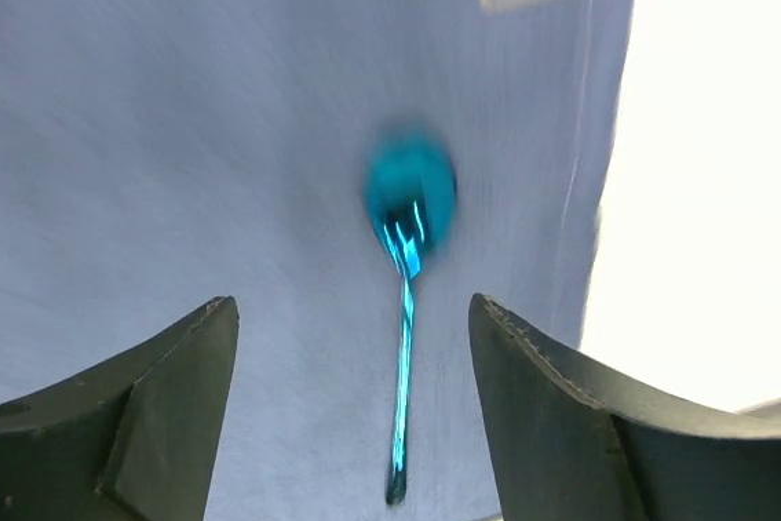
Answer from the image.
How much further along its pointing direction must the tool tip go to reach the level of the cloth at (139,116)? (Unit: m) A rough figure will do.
Looks like 0.07 meters.
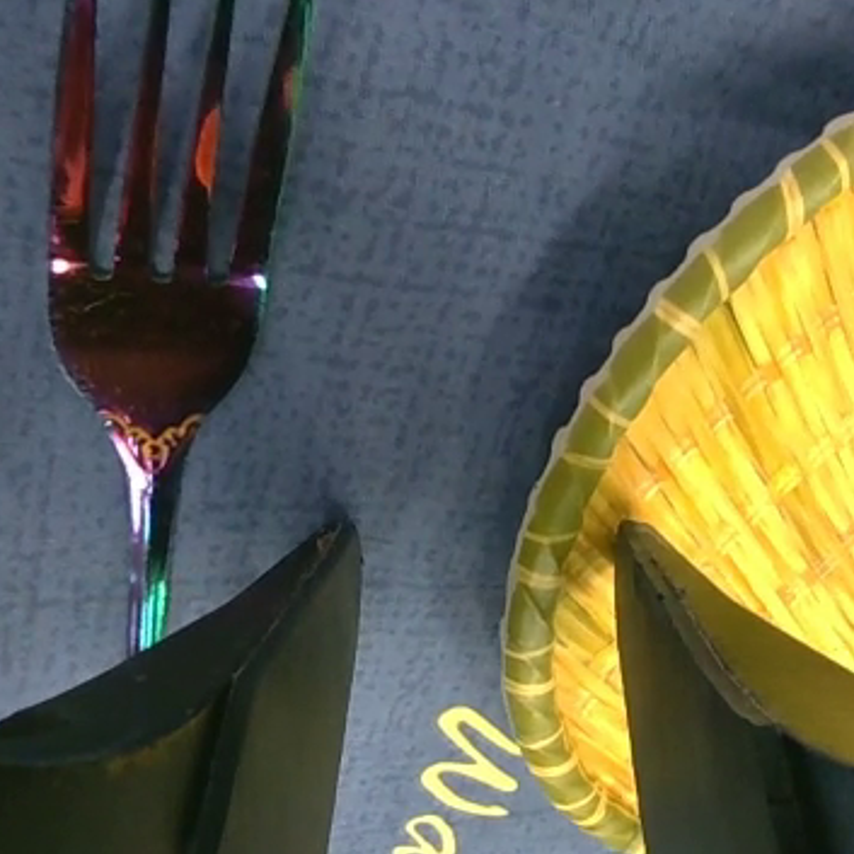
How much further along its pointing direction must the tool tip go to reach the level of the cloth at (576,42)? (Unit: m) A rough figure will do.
Looks like 0.03 meters.
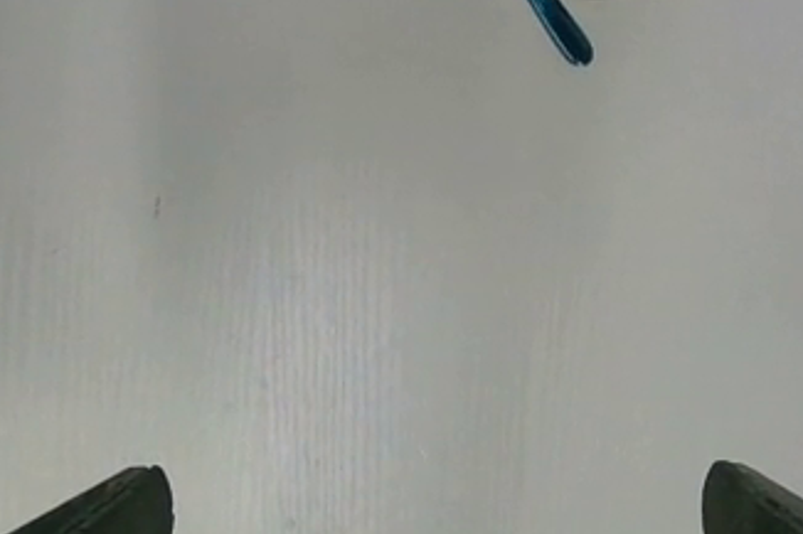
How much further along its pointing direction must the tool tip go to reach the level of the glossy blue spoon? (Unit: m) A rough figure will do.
Looks like 0.23 meters.
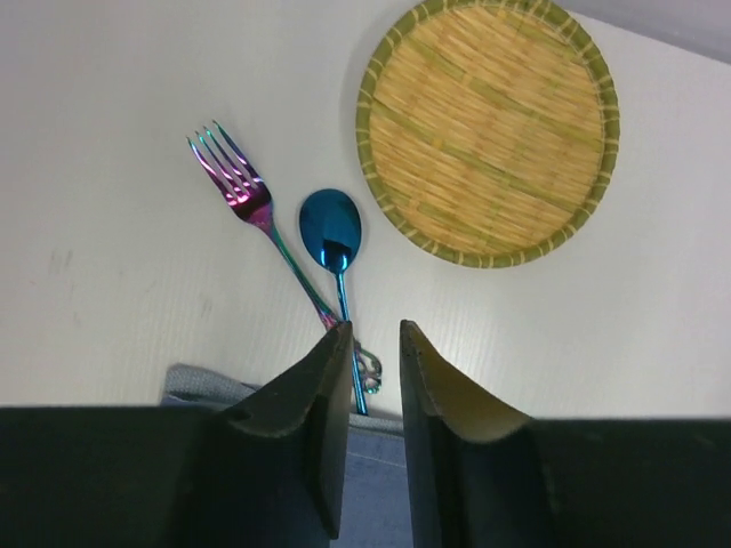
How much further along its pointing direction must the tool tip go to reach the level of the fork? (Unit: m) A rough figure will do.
Looks like 0.15 meters.
